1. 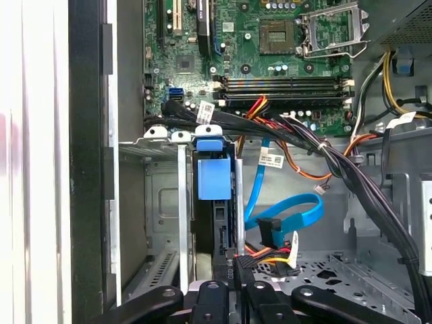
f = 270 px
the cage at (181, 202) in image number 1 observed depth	17.5 centimetres.
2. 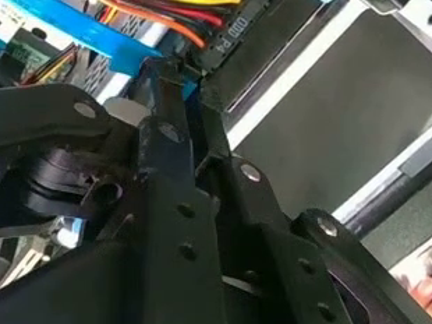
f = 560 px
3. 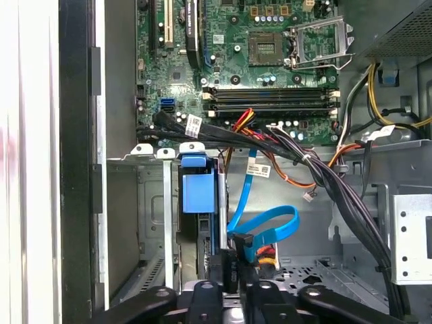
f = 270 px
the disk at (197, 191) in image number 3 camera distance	18.3 centimetres.
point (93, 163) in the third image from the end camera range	15.5 centimetres.
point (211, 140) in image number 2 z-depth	13.5 centimetres.
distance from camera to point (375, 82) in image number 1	32.1 centimetres.
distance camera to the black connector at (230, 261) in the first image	17.2 centimetres.
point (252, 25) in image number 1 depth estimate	31.8 centimetres.
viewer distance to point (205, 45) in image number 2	14.9 centimetres.
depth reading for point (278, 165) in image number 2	25.9 centimetres.
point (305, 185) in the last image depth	31.7 centimetres.
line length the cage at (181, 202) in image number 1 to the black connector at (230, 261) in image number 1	4.9 centimetres.
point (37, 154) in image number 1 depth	33.3 centimetres.
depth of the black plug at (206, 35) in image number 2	14.8 centimetres.
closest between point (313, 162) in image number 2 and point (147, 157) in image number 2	Point (147, 157) in image number 2.
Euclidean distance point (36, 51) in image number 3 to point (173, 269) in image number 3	33.8 centimetres.
